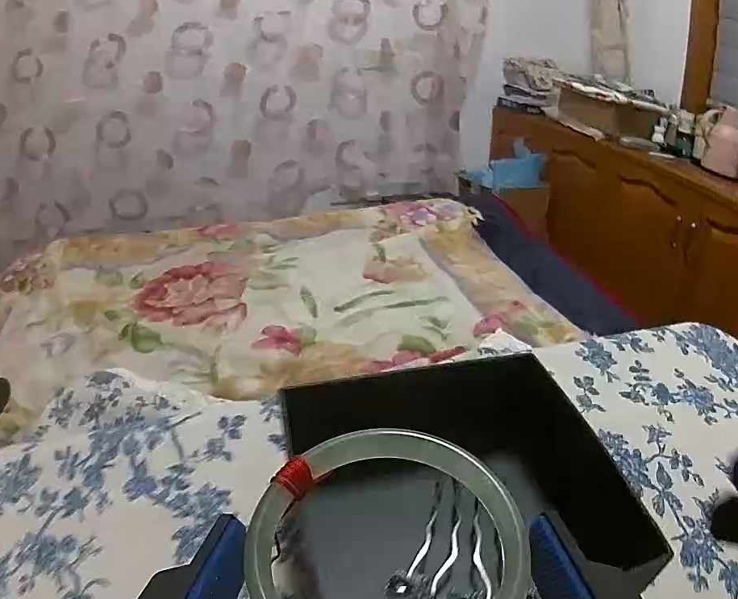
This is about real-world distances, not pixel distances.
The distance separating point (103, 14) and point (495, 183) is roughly 64.8 in.
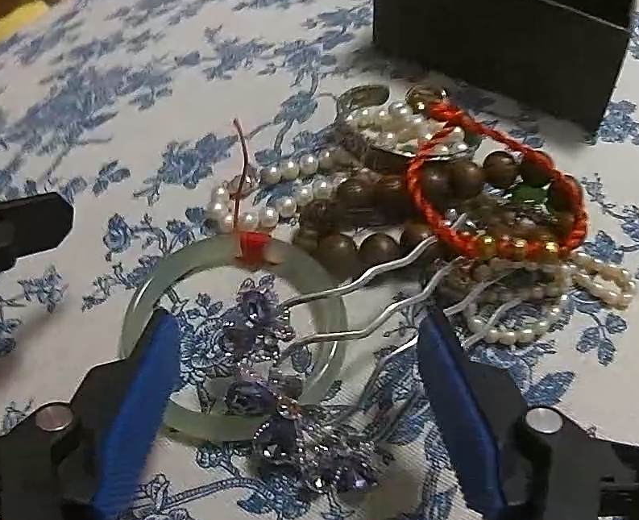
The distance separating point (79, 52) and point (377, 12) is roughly 7.5 in.
